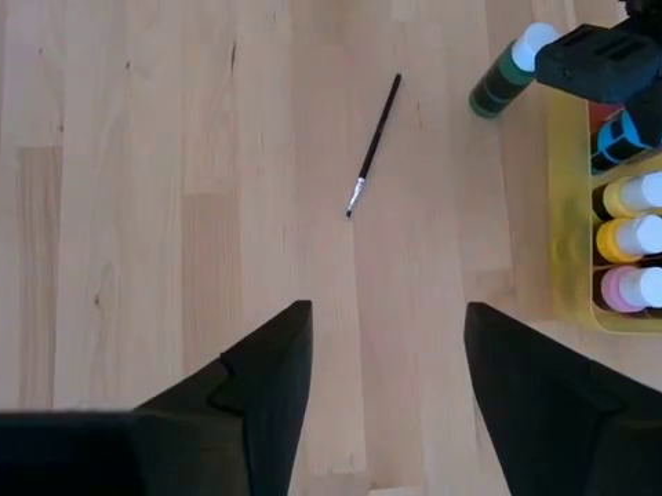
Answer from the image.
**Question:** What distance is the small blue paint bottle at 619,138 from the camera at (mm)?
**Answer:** The camera is 338 millimeters from the small blue paint bottle at 619,138.

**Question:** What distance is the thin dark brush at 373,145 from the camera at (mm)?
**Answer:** The camera is 391 millimeters from the thin dark brush at 373,145.

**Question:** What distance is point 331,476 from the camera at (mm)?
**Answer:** The camera is 353 millimeters from point 331,476.

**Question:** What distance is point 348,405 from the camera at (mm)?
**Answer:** The camera is 361 millimeters from point 348,405.

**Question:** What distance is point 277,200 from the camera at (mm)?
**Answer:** The camera is 380 millimeters from point 277,200.

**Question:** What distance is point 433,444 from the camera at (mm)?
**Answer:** The camera is 362 millimeters from point 433,444.

